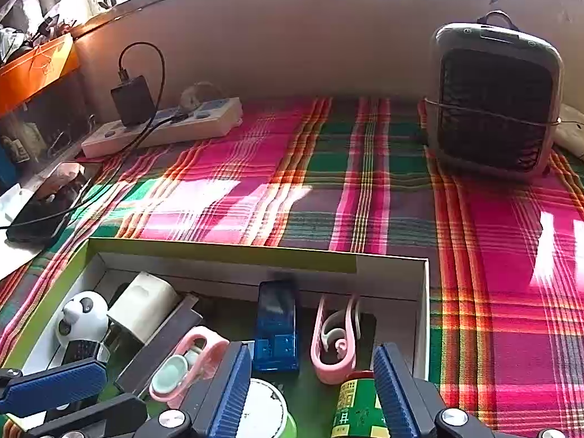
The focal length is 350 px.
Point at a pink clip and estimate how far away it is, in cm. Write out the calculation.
Pixel: (328, 335)
Opposite edges: (312, 336), (355, 341)
Size in the image = sqrt((355 - 312)**2 + (341 - 336)**2) = 43 px
Actual size ~ 2.1 cm
Distance from the camera = focal length * actual size / size in the image = 350 * 2.1 / 43 = 17.1 cm
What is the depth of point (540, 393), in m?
0.146
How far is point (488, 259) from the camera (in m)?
0.215
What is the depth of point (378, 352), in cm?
11.5
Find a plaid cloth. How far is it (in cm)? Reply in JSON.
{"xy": [559, 323], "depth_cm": 17.2}
